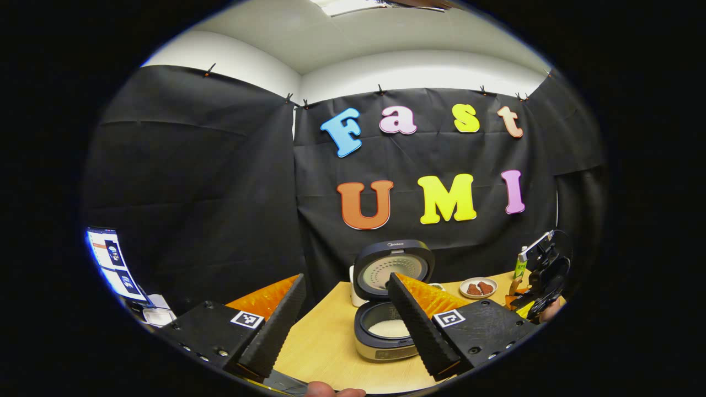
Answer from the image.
How far is pixel (292, 240) from where the picture was taken? In centimeters, please. Answer in JSON.
Answer:
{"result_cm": 96.9}
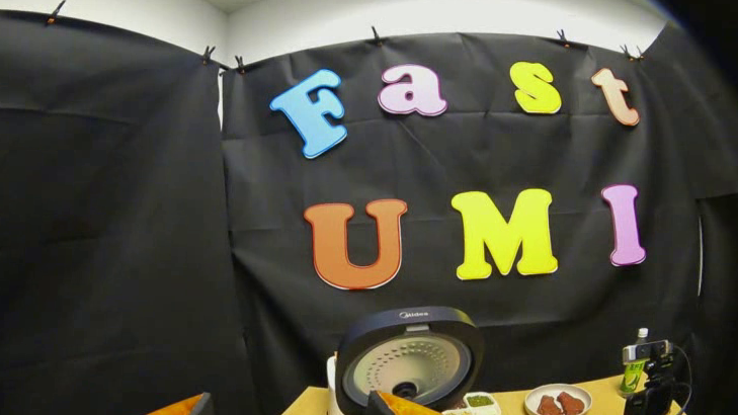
How far is pixel (67, 165) from where the picture was taken? In centimeters, please. Answer in JSON.
Answer:
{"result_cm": 50.3}
